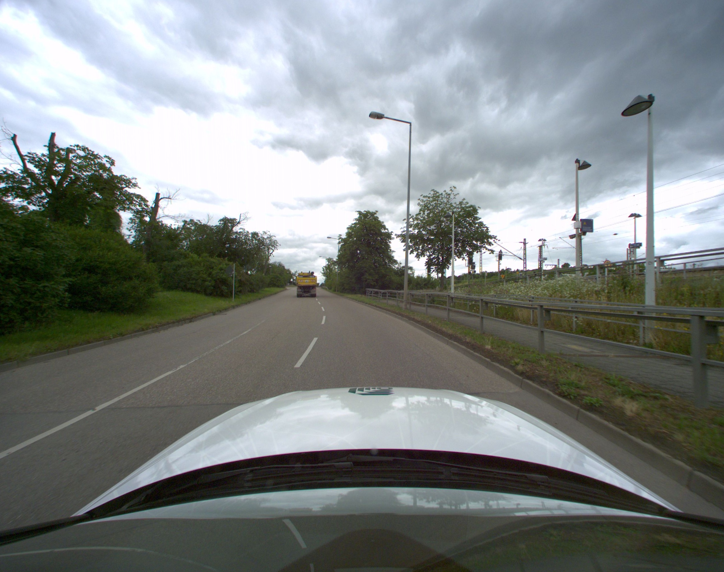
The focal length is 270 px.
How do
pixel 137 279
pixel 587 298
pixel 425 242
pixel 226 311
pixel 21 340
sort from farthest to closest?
pixel 425 242 > pixel 226 311 > pixel 137 279 > pixel 587 298 > pixel 21 340

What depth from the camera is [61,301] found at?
7.62 metres

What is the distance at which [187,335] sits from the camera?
9051 millimetres

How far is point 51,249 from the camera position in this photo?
763 cm

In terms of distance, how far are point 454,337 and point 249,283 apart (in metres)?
26.9

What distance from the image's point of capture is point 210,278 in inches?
855

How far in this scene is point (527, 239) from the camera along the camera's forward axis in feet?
97.4

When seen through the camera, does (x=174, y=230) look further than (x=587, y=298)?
Yes

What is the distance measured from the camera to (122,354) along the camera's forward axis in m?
6.60

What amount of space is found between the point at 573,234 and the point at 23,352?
18959 mm

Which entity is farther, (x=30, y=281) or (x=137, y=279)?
(x=137, y=279)

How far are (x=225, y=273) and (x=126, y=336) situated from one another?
45.4 ft

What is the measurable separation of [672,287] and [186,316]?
1693 centimetres

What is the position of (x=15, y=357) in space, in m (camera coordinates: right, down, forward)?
(-7.30, 1.50, 5.62)

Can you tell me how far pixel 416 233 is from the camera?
847 inches

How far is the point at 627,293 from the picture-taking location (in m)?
7.89

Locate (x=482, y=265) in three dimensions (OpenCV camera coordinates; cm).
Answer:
(1974, -315, 4646)

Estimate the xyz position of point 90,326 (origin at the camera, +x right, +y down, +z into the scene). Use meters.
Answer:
(-8.36, 1.25, 8.18)

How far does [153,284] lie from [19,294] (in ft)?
19.6

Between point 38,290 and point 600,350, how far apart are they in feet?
45.7

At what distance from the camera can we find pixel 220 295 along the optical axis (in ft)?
79.6

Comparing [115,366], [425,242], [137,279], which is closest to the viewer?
[115,366]

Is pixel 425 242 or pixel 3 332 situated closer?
pixel 3 332
